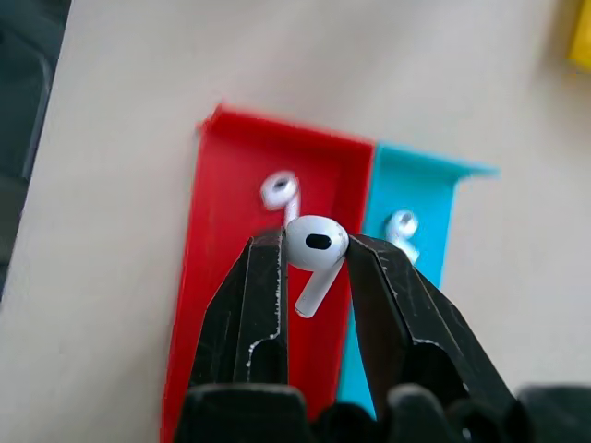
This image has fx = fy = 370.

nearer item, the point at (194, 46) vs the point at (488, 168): The point at (194, 46)
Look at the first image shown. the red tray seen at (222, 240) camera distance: 6.7 in
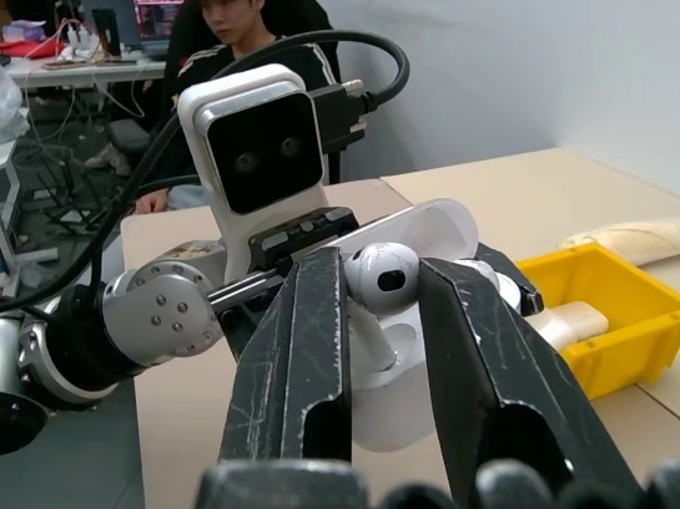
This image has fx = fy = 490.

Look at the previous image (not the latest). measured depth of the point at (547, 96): 8.8 in
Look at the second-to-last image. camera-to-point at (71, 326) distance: 6.1 in
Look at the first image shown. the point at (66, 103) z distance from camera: 5.9 in
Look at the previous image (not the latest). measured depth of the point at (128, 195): 6.3 in
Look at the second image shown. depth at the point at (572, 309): 17.5 in
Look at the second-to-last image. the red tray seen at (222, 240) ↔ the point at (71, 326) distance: 2.9 in
